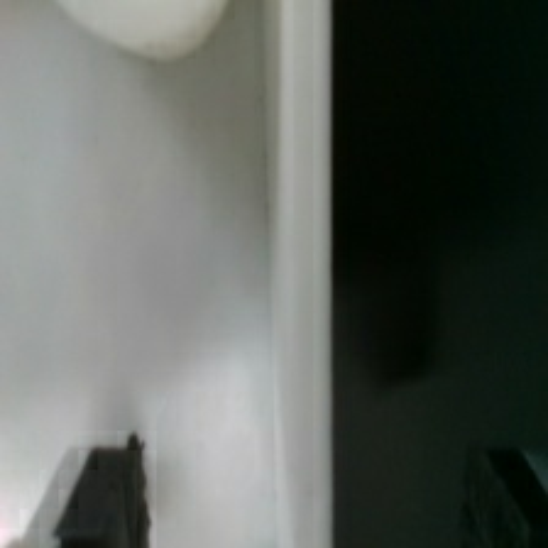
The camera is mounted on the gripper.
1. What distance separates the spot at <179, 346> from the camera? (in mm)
97mm.
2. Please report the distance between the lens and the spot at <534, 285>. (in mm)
110mm.
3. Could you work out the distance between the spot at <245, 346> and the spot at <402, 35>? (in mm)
58mm.
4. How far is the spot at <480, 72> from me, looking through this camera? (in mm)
99mm.
